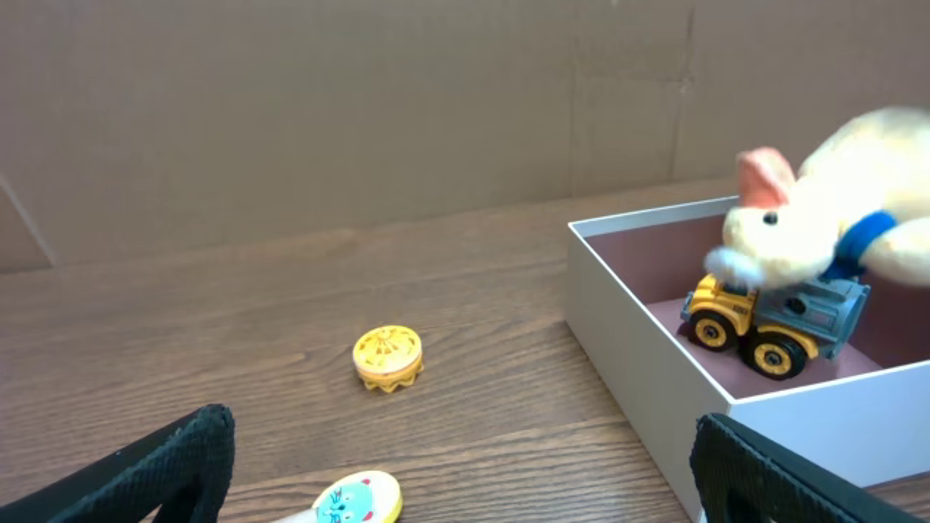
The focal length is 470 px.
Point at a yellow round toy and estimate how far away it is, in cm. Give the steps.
Location: (388, 349)
Edges: (356, 369), (421, 347)
Apparent size = √((421 - 356)² + (369 - 347)²) = 69 px
True size ≈ 4.9 cm
Distance = focal length · true size / apparent size = 470 · 4.9 / 69 = 33.4 cm
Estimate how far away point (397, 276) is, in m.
0.488
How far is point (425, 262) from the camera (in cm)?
50.8
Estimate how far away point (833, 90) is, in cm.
62.0
